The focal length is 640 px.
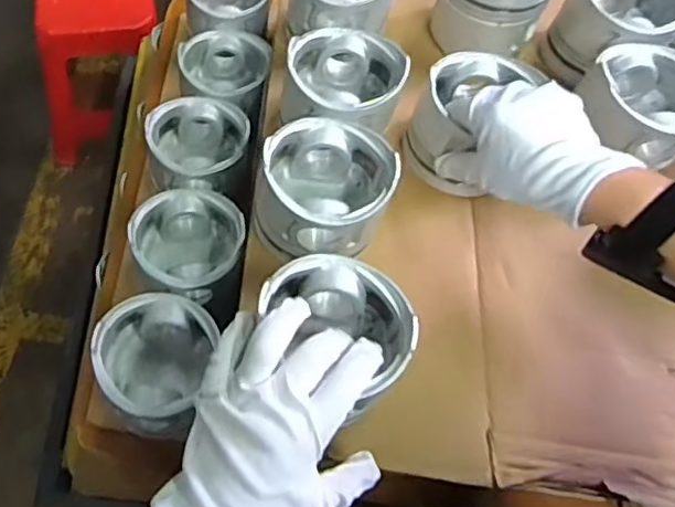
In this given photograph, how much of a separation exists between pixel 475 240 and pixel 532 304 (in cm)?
7.0

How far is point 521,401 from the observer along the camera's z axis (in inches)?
21.16

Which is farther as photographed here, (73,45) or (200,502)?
(73,45)

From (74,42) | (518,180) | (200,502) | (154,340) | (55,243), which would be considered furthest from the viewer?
(55,243)

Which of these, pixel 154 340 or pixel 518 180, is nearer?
pixel 518 180

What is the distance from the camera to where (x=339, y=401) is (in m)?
0.411

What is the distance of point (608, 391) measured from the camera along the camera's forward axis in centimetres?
55.7

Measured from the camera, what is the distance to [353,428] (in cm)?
50.3

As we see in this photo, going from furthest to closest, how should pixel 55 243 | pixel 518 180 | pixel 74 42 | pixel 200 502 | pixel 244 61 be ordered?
pixel 55 243
pixel 74 42
pixel 244 61
pixel 518 180
pixel 200 502

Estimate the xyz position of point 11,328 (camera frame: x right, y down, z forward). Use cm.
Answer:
(-79.1, 18.8, 145.3)

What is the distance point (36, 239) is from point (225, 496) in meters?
1.389

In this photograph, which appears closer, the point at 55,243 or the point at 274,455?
the point at 274,455

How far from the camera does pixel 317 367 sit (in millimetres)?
422

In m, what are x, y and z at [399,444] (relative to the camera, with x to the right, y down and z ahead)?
(0.042, 0.141, 0.508)

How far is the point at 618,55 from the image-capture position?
629 millimetres

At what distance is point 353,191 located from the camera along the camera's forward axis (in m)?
0.555

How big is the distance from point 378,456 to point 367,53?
1.128 feet

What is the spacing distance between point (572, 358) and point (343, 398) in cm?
23.4

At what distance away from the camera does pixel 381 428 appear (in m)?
0.510

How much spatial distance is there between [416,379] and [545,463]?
102 mm

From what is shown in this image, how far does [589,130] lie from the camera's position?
1.704 ft

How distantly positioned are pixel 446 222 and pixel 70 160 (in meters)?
1.358

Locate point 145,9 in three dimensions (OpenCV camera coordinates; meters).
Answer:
(-0.447, -0.573, 1.399)
